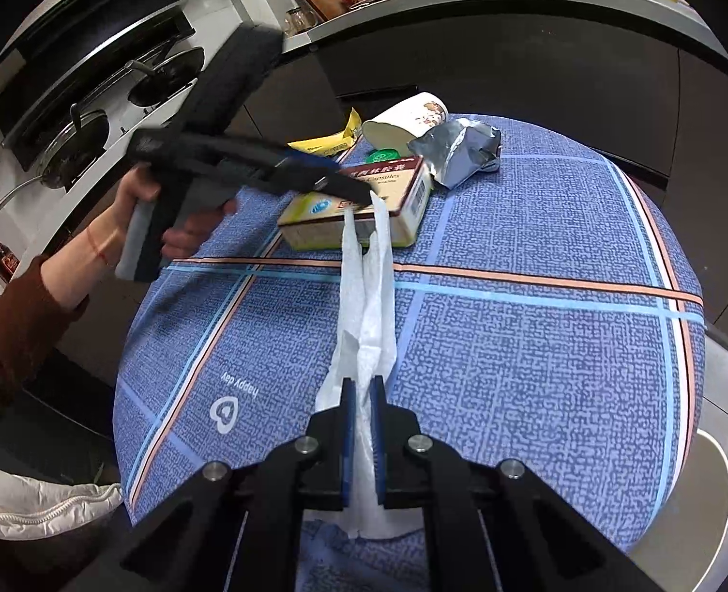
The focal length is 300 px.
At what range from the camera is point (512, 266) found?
16.4 cm

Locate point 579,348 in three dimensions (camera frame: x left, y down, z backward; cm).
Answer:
(-10.7, 2.5, -11.8)

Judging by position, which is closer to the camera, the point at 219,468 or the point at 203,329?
the point at 219,468

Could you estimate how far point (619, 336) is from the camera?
0.110 meters

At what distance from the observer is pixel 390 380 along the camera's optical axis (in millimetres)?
148

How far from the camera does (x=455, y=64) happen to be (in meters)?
0.548

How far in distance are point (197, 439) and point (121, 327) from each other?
824 millimetres

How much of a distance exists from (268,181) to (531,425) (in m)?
0.179

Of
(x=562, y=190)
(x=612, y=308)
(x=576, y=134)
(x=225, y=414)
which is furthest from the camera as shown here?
(x=576, y=134)

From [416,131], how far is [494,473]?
29.0cm

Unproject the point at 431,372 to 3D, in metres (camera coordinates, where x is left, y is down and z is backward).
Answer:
(-0.034, 0.038, -0.143)

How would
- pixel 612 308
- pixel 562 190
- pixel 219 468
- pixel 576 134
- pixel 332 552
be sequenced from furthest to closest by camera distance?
pixel 576 134, pixel 562 190, pixel 612 308, pixel 332 552, pixel 219 468

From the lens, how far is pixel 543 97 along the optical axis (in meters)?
0.467

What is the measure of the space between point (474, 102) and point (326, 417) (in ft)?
2.640

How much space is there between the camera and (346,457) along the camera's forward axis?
0.247 ft

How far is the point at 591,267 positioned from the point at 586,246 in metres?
0.019

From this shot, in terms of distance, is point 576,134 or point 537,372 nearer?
point 537,372

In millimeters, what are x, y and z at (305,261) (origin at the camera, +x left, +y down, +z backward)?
(46, -27, -234)

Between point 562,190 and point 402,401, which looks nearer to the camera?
point 402,401

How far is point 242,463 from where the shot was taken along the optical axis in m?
0.141

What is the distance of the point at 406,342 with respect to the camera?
0.159 meters

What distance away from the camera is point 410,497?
6.2cm

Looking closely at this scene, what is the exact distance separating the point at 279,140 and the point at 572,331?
961 mm
